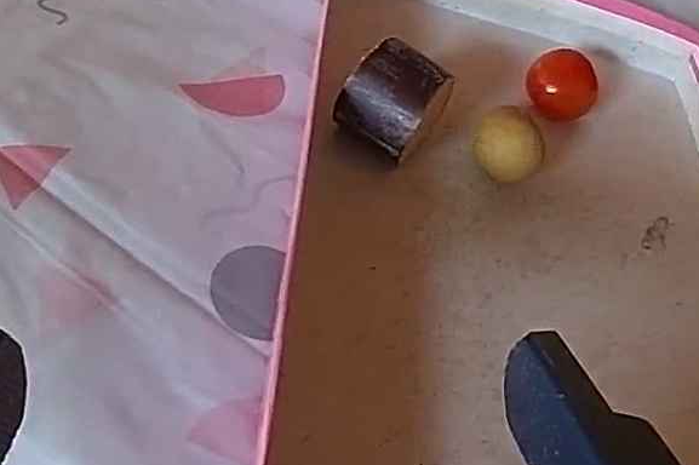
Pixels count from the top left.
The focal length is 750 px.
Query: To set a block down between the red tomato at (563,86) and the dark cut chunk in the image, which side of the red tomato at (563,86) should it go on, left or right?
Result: left
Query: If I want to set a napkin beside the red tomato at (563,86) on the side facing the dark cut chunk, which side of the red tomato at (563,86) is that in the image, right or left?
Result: left
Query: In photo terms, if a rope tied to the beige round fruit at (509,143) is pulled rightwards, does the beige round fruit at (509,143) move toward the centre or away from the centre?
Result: away from the centre
